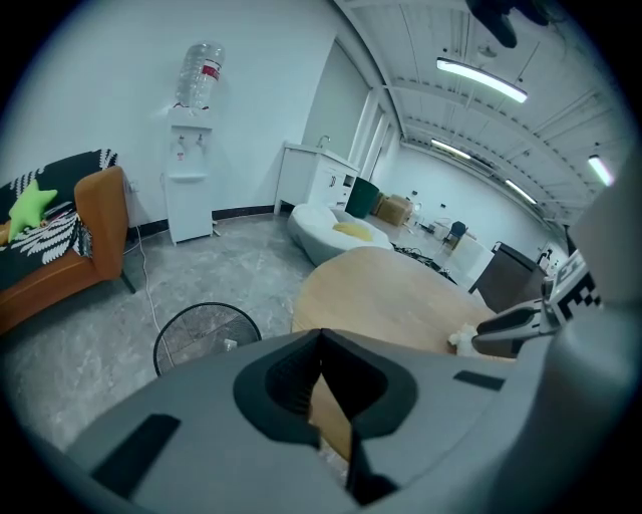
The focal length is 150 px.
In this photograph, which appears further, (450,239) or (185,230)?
(450,239)

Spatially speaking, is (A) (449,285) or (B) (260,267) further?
(B) (260,267)

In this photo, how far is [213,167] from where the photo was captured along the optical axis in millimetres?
942

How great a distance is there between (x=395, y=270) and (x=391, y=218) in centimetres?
346.5

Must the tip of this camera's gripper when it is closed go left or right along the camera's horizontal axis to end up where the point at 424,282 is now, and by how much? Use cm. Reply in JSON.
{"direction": "right", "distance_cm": 24.1}

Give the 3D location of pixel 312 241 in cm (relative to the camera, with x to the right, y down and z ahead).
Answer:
(-4.0, -9.4, 93.0)

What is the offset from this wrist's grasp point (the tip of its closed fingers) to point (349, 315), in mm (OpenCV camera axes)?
(30, 21, 70)

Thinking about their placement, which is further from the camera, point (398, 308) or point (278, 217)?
point (278, 217)

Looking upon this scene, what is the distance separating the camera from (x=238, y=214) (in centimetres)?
135.7

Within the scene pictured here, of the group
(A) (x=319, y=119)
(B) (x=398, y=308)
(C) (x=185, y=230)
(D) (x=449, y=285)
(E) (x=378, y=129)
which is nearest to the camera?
(B) (x=398, y=308)

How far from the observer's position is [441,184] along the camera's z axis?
3985 millimetres

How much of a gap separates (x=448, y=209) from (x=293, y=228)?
18.770ft

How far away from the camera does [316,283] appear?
0.709 ft

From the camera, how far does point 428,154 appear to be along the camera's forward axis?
383.8 cm

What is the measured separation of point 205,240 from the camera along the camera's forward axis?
92.3cm

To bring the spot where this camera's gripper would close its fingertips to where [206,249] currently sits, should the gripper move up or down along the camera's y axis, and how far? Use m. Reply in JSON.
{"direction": "up", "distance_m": 0.099}

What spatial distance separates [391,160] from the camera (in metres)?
4.27

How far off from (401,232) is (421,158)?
141.72 inches

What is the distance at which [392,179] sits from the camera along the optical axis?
4859mm

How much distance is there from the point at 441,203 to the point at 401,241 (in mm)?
3758

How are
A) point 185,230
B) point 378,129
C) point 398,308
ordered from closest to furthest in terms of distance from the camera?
point 398,308
point 185,230
point 378,129

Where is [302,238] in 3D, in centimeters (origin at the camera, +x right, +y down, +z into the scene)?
(-10.7, -11.8, 97.5)

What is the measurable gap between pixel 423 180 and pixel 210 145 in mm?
5954

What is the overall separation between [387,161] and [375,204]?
2.00 m

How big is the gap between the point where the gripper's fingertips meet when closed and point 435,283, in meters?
0.36

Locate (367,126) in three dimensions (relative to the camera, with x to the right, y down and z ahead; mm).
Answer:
(932, -2480, 2292)

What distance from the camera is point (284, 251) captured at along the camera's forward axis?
3.582 ft
